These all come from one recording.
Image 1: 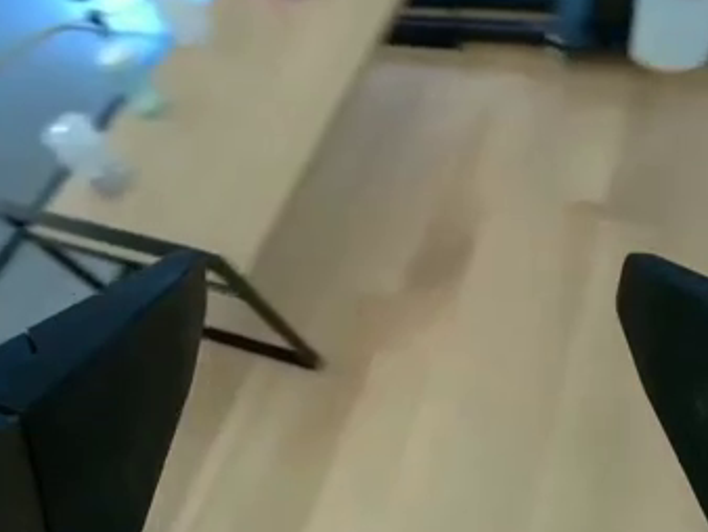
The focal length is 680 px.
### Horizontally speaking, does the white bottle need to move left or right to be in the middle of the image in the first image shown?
Right.

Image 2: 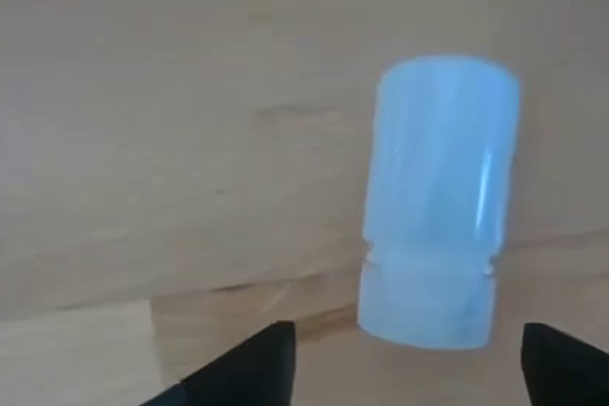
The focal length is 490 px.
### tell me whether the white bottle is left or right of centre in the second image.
Right.

